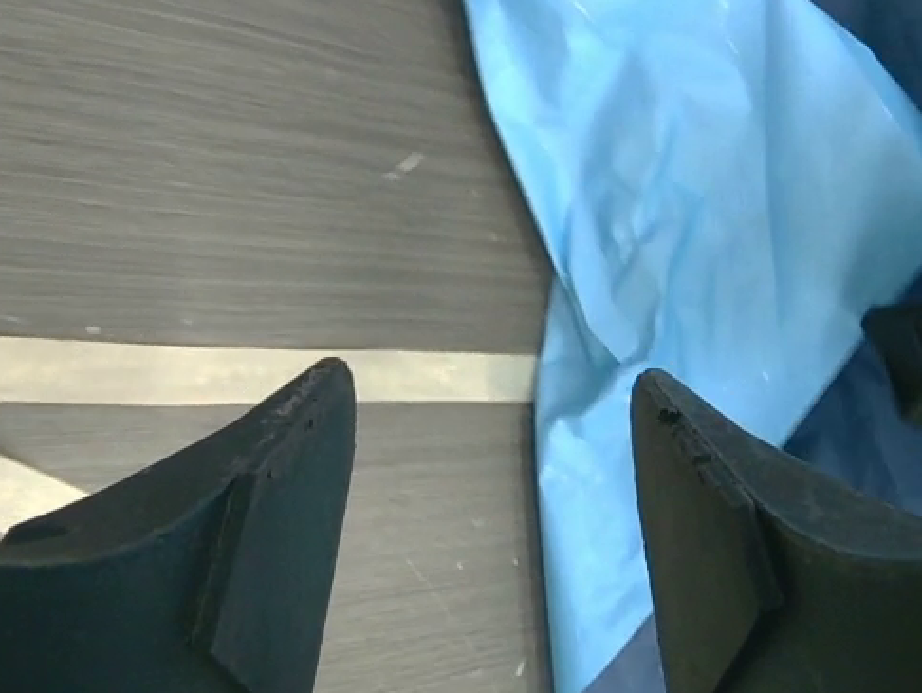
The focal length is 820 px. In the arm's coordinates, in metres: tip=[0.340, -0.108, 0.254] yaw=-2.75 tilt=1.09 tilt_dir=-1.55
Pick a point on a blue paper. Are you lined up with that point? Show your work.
Blue paper: pixel (735, 168)
Where the gripper would land if lowered vertically: (180, 368)
Offset right in the image ≈ 0.243 m
Offset up in the image ≈ 0.099 m
Image right, in the arm's axes = (cos(yaw), sin(yaw)) = (cos(-2.75), sin(-2.75)) = (-0.924, -0.382)
Image up, in the arm's axes = (-sin(yaw), cos(yaw)) = (0.382, -0.924)
Move = offset right · image right + offset up · image up = 0.243 · (-0.924, -0.382) + 0.099 · (0.382, -0.924) = (-0.187, -0.184) m
New position = tip + move = (0.340, -0.108) + (-0.187, -0.184) = (0.153, -0.292) m
Length of the move = √((-0.187)² + (-0.184)²) = 0.262 m
Lined up (within 0.02 m)? 0.262 ≥ 0.02, so no
